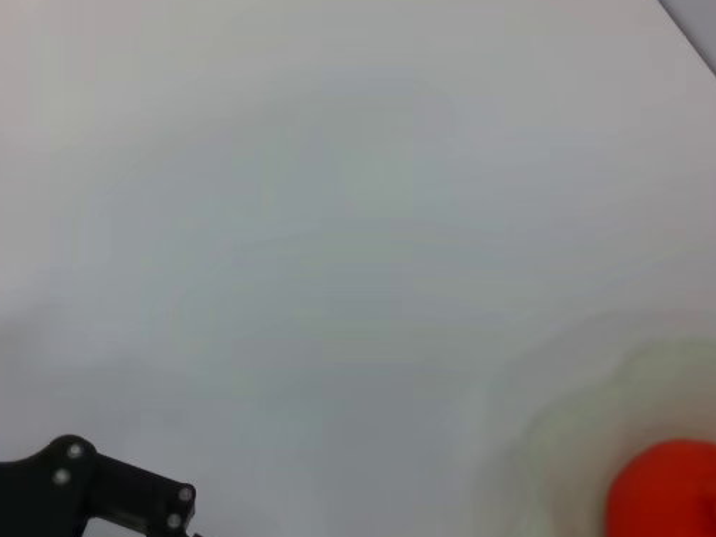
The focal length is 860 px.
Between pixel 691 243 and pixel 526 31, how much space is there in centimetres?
18.1

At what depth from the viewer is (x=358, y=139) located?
51.7 centimetres

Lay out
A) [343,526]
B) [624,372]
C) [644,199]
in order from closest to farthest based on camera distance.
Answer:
[343,526] < [624,372] < [644,199]

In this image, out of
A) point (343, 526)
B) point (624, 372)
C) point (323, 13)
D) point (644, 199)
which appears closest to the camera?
point (343, 526)

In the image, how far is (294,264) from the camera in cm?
46.7

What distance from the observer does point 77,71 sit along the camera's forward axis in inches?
21.03

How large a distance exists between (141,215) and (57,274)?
56 mm

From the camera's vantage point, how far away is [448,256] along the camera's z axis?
1.561 ft

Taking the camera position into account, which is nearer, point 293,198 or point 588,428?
point 588,428

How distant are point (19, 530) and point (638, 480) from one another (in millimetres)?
243

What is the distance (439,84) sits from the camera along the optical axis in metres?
0.545

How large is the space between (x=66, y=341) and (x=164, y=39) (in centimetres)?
22.1

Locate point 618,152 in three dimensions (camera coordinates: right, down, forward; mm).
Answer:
(155, -69, 522)

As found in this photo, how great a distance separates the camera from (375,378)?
0.433 meters

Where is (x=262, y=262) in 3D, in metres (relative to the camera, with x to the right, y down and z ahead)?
(-0.052, -0.004, 0.467)

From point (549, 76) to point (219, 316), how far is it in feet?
0.869

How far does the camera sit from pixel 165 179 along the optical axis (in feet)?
1.617

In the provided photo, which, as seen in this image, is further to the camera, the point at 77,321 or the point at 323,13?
the point at 323,13

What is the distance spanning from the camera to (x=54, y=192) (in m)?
0.484

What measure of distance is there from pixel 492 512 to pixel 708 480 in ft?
0.322

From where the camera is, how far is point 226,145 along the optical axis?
0.509 metres

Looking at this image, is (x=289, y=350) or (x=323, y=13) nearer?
(x=289, y=350)

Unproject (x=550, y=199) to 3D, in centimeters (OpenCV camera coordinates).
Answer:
(11.1, -4.0, 50.1)
